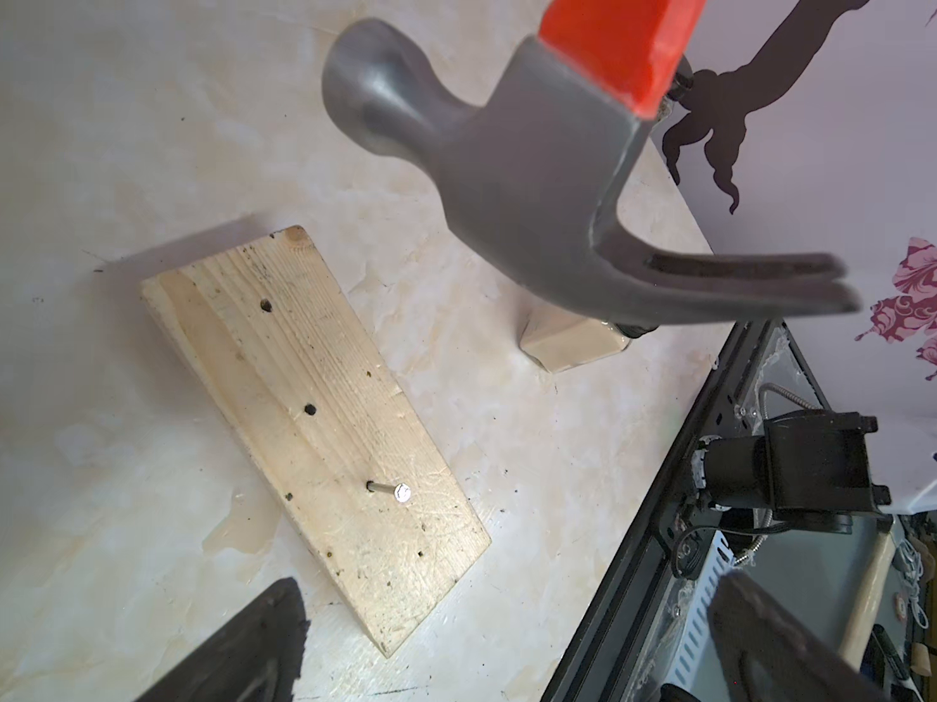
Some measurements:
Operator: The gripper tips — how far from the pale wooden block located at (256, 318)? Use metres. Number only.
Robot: 0.18
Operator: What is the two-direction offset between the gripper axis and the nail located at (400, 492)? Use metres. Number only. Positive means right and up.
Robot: -0.05, -0.07
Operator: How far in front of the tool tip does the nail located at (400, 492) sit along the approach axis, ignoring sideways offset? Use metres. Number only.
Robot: 0.11
